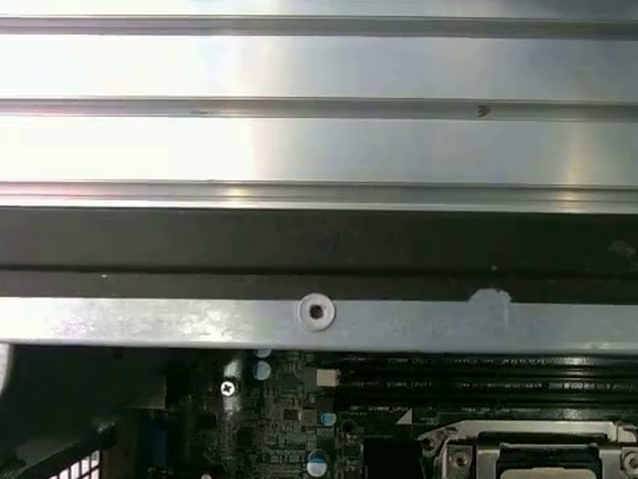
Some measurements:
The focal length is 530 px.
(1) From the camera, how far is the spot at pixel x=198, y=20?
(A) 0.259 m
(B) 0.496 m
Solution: A
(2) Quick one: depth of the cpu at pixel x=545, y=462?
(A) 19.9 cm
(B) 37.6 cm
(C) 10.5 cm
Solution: A
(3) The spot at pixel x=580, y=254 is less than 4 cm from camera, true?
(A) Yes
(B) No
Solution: B
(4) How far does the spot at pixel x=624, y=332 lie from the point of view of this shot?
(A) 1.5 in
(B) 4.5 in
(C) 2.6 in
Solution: C
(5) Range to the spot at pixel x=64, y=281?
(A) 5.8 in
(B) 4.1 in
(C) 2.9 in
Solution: C
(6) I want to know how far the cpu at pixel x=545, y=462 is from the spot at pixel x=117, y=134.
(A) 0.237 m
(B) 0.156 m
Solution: A
